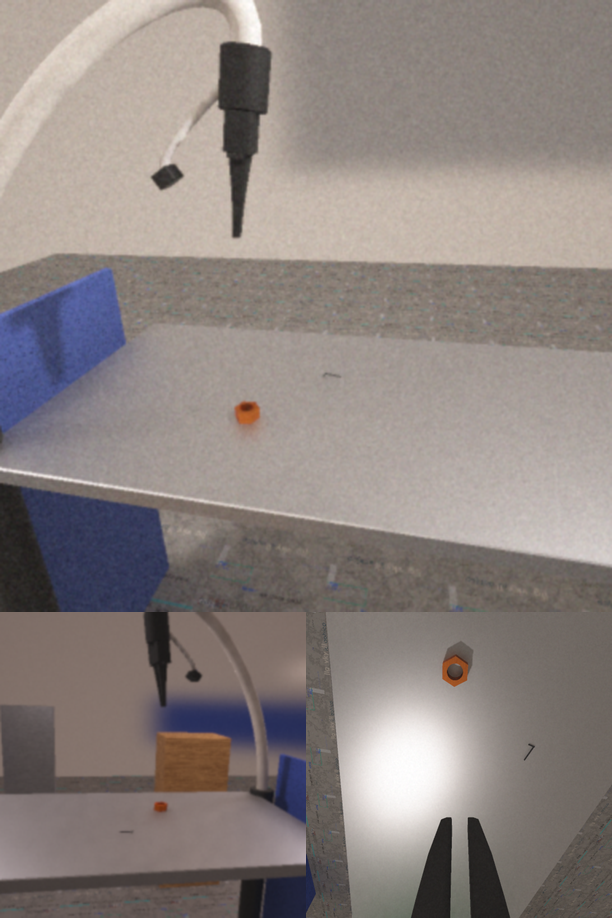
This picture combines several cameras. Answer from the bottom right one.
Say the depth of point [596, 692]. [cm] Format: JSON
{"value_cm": 39.6}

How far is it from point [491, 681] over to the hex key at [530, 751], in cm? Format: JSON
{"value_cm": 15.5}

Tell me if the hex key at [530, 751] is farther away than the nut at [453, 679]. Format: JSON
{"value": true}

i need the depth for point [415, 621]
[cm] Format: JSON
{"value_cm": 34.1}

